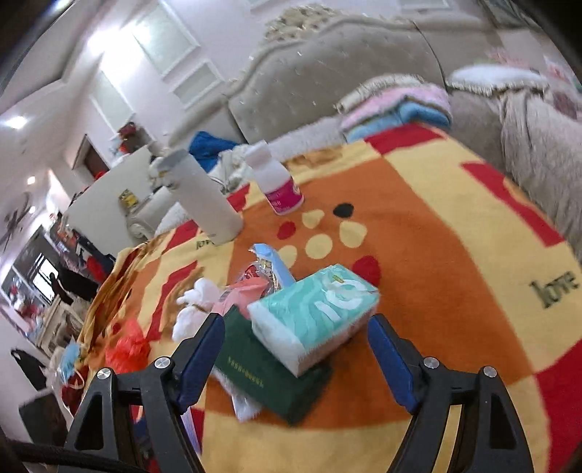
Q: For this photo, is point (256, 307) or point (167, 210) closer to the camera?
(a) point (256, 307)
(b) point (167, 210)
A: a
Q: Depth estimate for point (326, 112), please.
(a) 3.9 feet
(b) 1.3 feet
(c) 6.6 feet
(d) 2.3 feet
A: a
Q: Distance of point (279, 119) from the lens?
(a) 1.6 feet
(b) 4.2 feet
(c) 2.6 feet
A: b
Q: Is the gap between the camera and point (223, 311) smaller than 0.32 feet?
(a) Yes
(b) No
A: b
Q: What's the z-distance of point (157, 154) from the camera?
(a) 2.8 feet
(b) 5.8 feet
(c) 8.2 feet
(d) 4.0 feet
A: b
